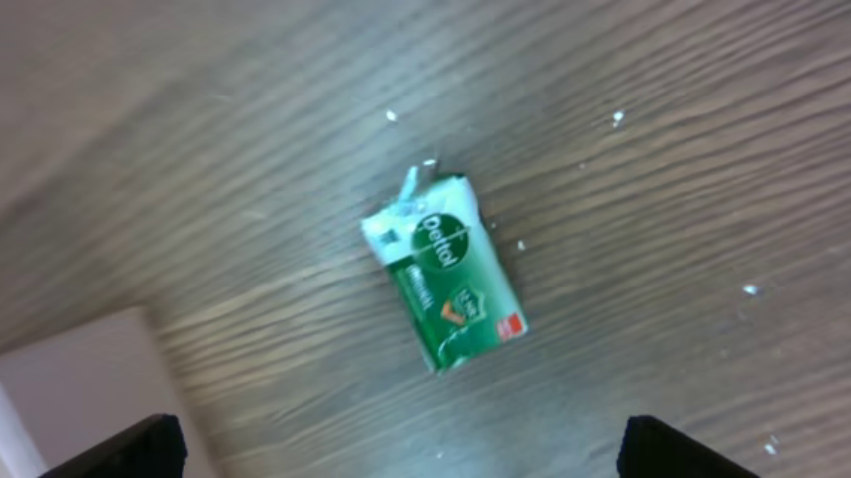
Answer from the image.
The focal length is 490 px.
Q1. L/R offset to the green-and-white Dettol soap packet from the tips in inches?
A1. Right 0.6 inches

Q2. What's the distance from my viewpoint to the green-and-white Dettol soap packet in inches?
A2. Approximately 9.2 inches

